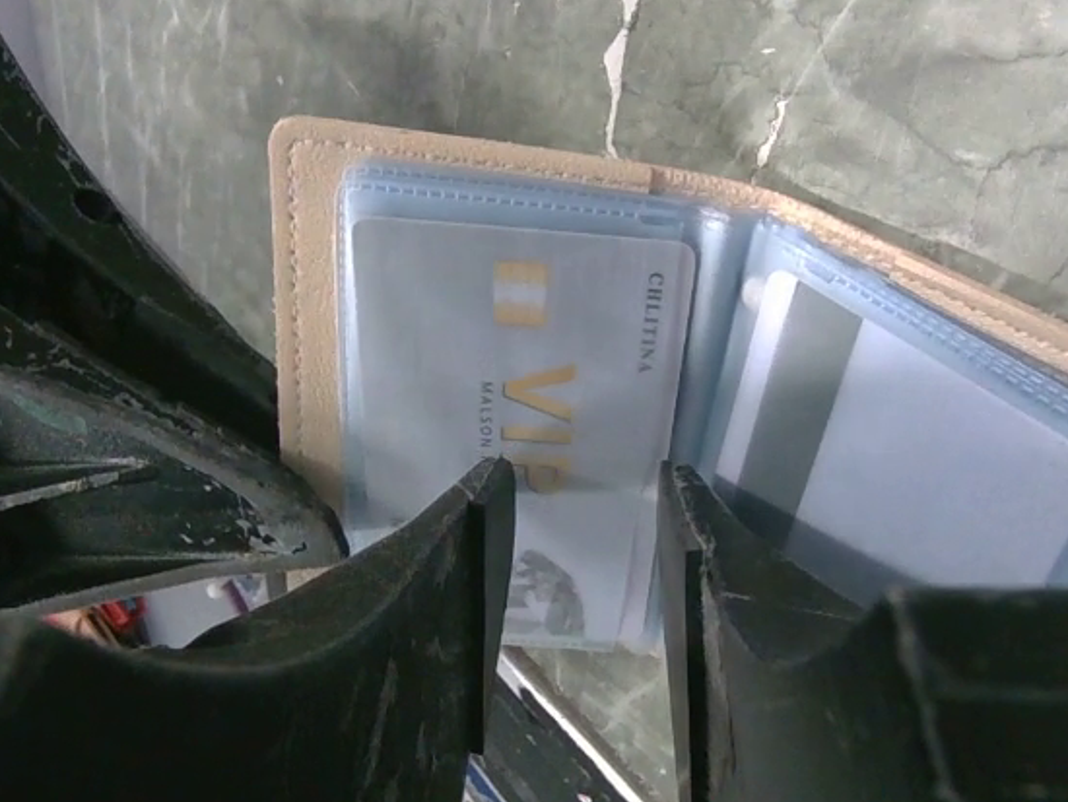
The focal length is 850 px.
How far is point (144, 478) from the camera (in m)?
0.147
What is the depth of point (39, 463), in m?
0.150
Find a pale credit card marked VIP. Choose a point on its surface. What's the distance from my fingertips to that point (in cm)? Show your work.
Where the fingertips would meet: pixel (584, 482), depth: about 14.9 cm
Pale credit card marked VIP: pixel (505, 362), depth: about 14.1 cm
Ahead = object depth - fingertip depth = 14.1 - 14.9 = -0.8 cm
Right of the fingertips: about -1.3 cm
Down from the fingertips: about -2.1 cm
Total distance = sqrt(ahead^2 + right^2 + down^2) = sqrt((-0.8)^2 + (-1.3)^2 + (-2.1)^2) = 2.6 cm
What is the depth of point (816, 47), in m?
0.121
